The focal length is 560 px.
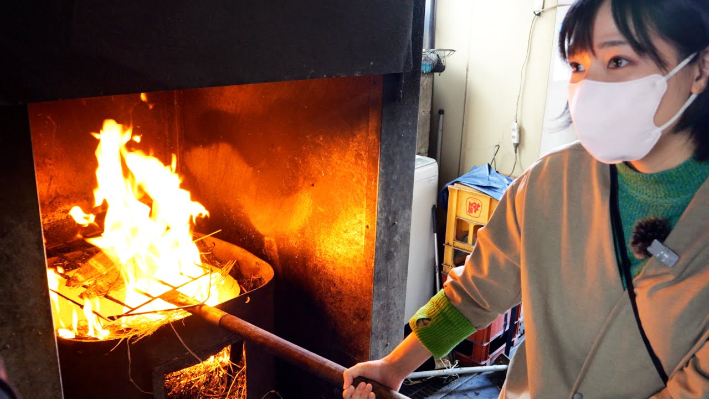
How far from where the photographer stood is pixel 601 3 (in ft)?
3.46

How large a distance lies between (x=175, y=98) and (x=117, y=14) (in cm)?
150

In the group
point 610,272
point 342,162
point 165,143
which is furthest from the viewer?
point 165,143

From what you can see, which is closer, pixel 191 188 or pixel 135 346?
pixel 135 346

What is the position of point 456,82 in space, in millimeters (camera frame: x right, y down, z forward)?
(884, -1014, 4867)

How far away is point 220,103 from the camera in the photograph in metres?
2.38

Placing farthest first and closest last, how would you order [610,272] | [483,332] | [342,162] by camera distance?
[483,332] → [342,162] → [610,272]

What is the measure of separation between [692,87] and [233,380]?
1.86 meters

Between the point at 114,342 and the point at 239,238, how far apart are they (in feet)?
2.80

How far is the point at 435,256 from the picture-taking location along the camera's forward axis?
14.8 ft

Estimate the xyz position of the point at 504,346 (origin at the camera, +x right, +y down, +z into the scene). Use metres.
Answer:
(1.12, 1.09, 4.17)

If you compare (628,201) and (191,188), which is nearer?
(628,201)

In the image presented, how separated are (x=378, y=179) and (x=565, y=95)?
285cm

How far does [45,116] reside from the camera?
2254 mm

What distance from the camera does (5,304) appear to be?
3.77ft

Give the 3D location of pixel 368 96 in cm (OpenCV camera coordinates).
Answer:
(5, -35, 188)

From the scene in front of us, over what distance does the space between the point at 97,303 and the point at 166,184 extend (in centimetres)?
66

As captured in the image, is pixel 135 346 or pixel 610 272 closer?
pixel 610 272

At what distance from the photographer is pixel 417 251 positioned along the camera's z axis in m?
4.32

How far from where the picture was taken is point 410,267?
14.0 ft

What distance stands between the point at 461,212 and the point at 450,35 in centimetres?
164

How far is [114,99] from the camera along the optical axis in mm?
2404

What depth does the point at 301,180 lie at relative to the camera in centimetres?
216
